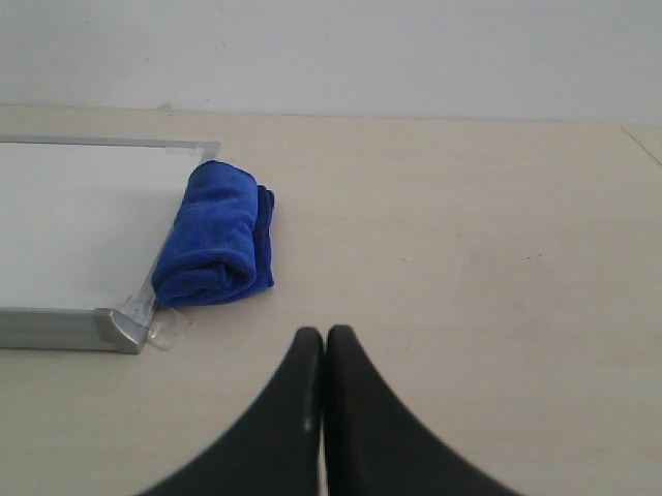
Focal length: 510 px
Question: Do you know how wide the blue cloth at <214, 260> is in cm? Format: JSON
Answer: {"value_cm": 7.7}

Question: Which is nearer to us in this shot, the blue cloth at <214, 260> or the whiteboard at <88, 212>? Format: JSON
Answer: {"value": "blue cloth"}

